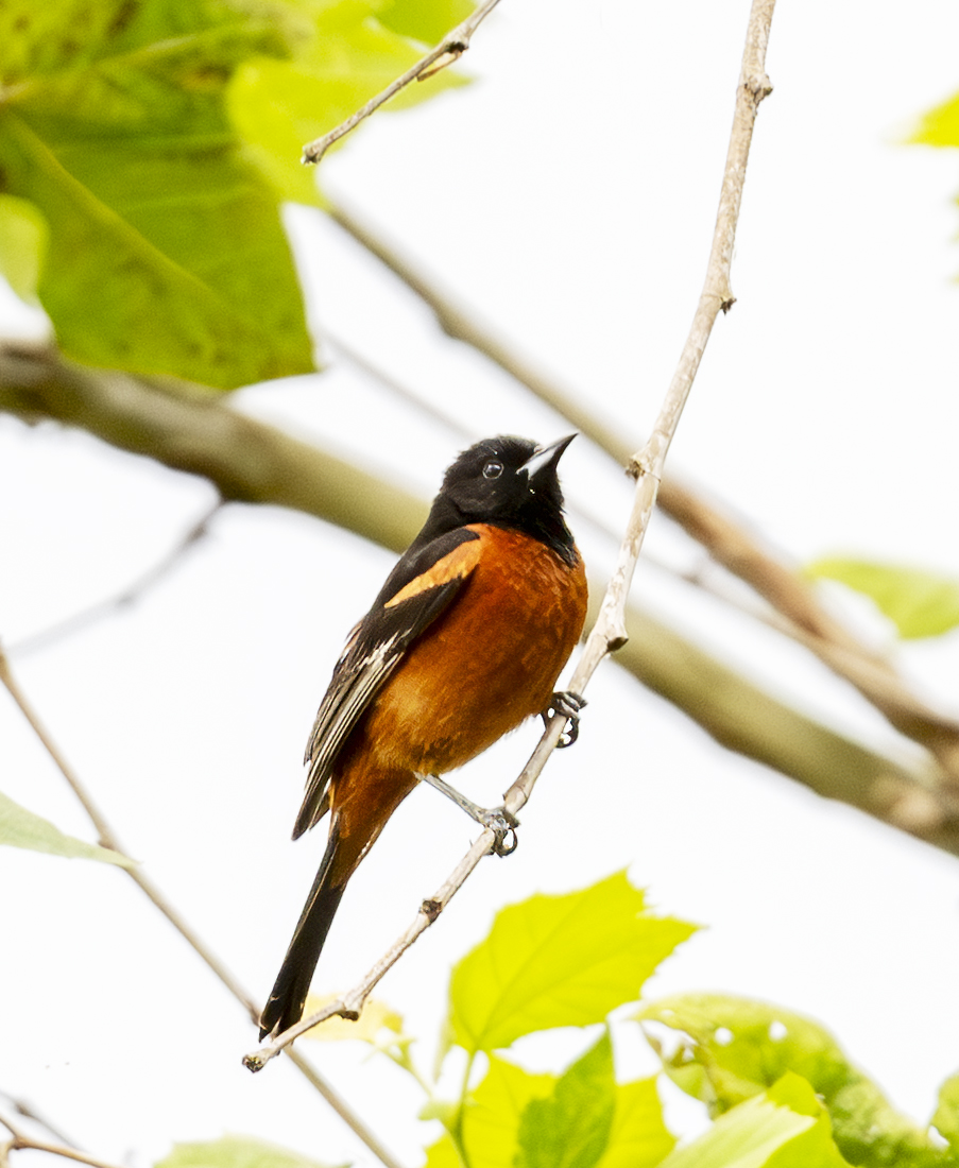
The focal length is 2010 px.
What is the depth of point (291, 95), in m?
0.36
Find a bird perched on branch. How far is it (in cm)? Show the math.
Location: (439, 673)
Endpoints: (260, 1037), (564, 440)
Apparent span = √((564 − 260)² + (1037 − 440)²) = 670 px
Real span ≈ 15.5 cm
Distance from the camera = focal length × real span / apparent span = 2010 × 15.5 / 670 = 46.5 cm
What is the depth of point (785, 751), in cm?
46.7
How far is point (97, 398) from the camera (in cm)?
44.7
